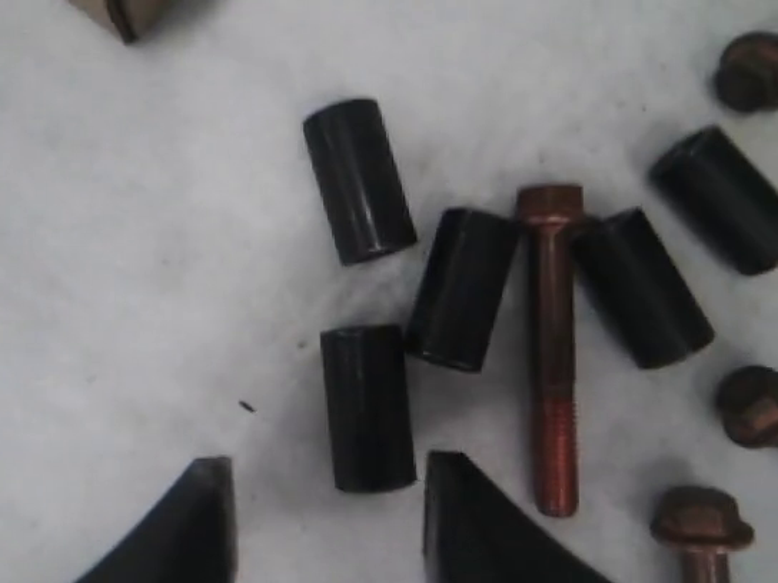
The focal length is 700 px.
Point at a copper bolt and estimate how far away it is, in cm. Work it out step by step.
Position in the image: (549, 345)
Opposite edges: (550, 185), (550, 515)
Size in pixels = 515 − 185 = 330 px
True size ≈ 7.9 cm
Depth = focal length × true size ÷ size in pixels = 700 × 7.9 ÷ 330 = 16.8 cm
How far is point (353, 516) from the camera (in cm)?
17.1
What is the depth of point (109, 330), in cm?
16.9
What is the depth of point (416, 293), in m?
0.170
